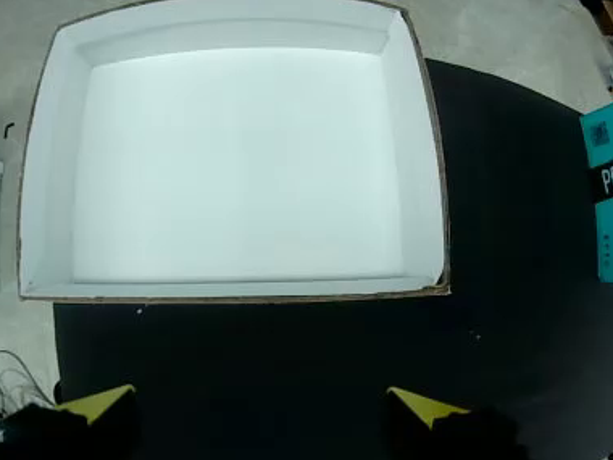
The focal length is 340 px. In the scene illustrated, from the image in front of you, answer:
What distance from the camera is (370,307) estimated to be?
0.359 meters

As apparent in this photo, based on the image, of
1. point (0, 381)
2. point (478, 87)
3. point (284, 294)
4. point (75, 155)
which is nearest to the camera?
point (284, 294)

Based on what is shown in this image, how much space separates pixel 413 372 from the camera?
359 mm

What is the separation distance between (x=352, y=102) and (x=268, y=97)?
9.6 centimetres

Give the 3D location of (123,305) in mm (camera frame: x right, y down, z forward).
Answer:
(-197, 79, 323)

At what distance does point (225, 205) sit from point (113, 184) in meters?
0.131

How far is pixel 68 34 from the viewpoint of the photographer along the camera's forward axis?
261 millimetres

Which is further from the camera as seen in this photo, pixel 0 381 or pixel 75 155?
pixel 0 381

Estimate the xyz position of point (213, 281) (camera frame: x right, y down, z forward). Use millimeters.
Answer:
(-94, 52, 334)

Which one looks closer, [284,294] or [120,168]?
[284,294]

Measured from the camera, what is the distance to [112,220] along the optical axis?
0.329m

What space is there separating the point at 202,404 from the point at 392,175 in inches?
13.09

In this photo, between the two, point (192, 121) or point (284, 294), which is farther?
point (192, 121)

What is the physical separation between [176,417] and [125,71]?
42.0cm

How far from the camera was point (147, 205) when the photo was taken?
13.22 inches

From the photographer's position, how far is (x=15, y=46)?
107.5cm

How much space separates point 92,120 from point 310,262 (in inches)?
12.08

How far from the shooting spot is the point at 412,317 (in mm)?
365

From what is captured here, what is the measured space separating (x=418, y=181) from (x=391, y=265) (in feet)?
0.323

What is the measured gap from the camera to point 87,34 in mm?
276

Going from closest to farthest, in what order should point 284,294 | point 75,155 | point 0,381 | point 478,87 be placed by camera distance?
1. point 284,294
2. point 75,155
3. point 478,87
4. point 0,381

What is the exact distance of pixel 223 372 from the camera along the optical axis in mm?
331

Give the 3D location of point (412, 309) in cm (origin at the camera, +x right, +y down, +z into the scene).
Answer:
(12.1, 8.6, 36.5)
